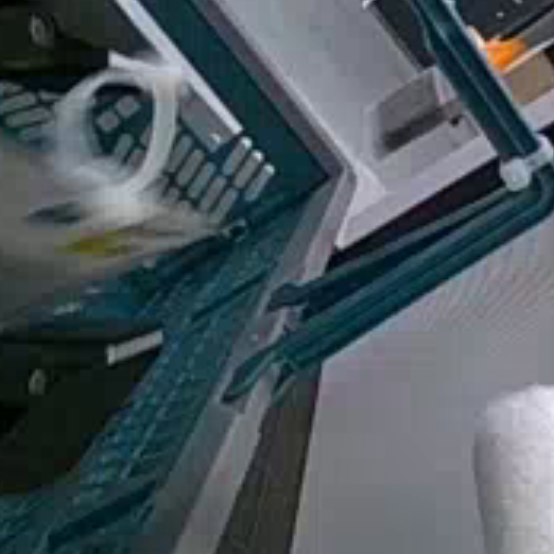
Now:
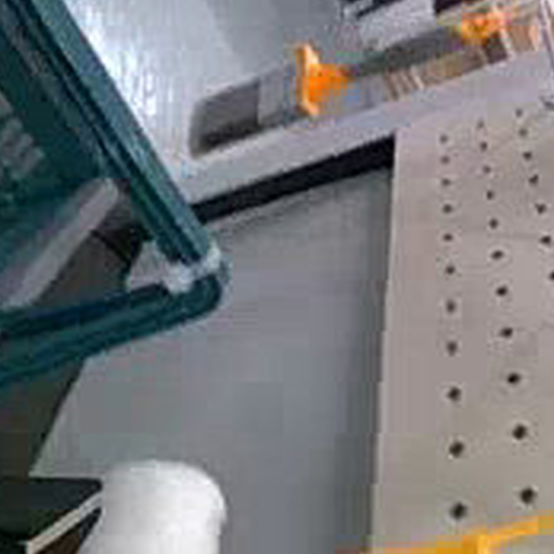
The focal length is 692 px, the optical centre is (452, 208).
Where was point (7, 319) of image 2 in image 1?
[310, 292]
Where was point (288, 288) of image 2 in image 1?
[509, 279]
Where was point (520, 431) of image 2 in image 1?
out of view
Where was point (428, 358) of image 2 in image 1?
out of view
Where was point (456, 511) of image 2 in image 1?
out of view
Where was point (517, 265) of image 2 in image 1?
out of view
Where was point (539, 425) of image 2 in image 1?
out of view
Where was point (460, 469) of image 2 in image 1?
out of view
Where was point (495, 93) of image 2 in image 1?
out of view
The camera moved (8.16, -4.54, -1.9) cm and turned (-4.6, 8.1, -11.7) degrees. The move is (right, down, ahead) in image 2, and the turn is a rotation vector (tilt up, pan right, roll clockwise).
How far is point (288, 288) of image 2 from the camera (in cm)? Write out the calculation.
Same point in image 1: (509, 279)
Lens distortion: small
Without the rotation = (509, 279) rotated by (4.6, -8.1, 11.7) degrees = (402, 224)
Parallax in x = 402 - 288 = 114 px
Pixels from centre = 402 - 452 = -50 px
Depth = (focal length * move right - pixels from centre * move ahead) / parallax = (692 * 8.16 - (-50) * (-1.9)) / 114 = (5646.72 - 95) / 114 = 5551.72 / 114 = 48.7 cm
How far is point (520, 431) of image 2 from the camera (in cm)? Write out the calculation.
Same point in image 1: out of view, so can't triangulate
Depth by eye ≈ 29.9 cm
